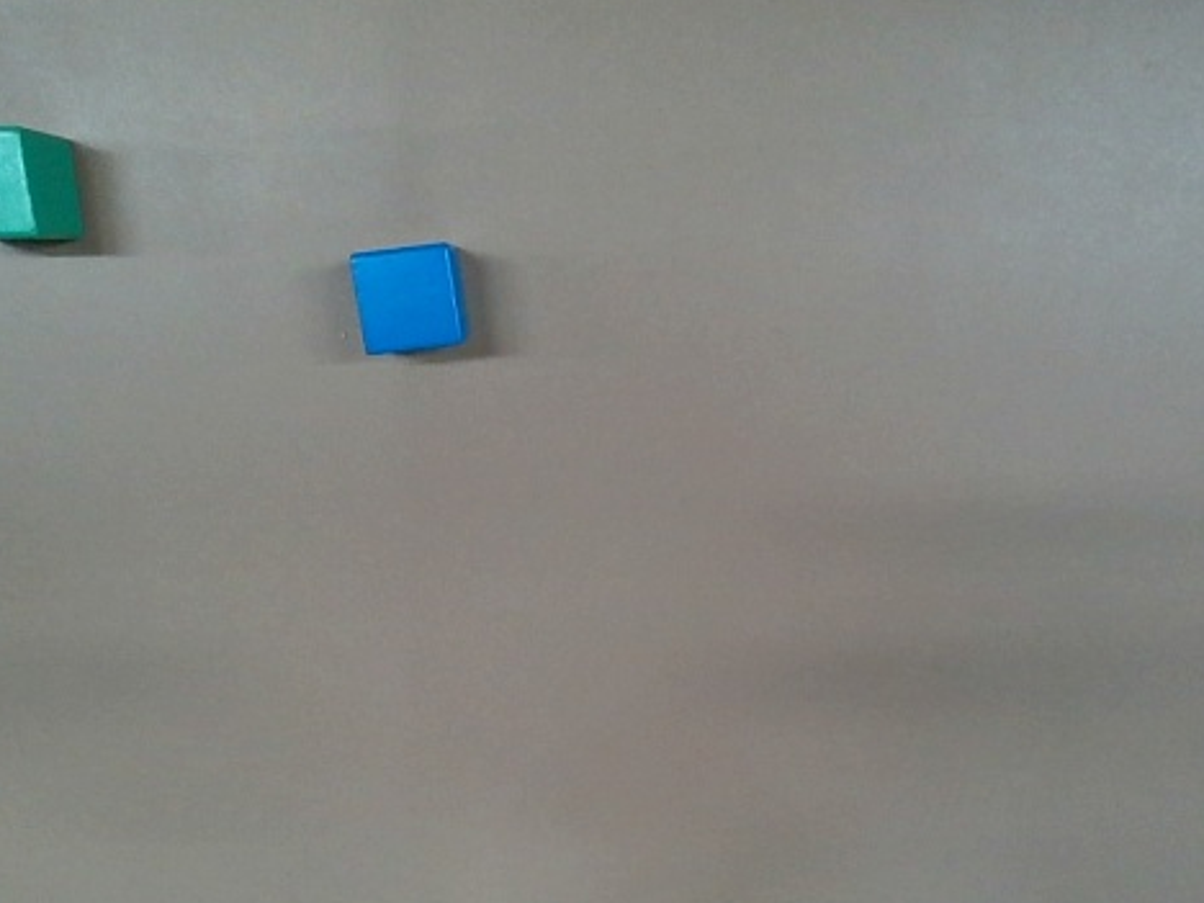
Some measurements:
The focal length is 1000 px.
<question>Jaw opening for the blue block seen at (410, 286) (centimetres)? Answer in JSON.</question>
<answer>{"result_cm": 5.2}</answer>
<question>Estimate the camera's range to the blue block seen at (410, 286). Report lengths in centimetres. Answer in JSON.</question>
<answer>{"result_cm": 47.9}</answer>
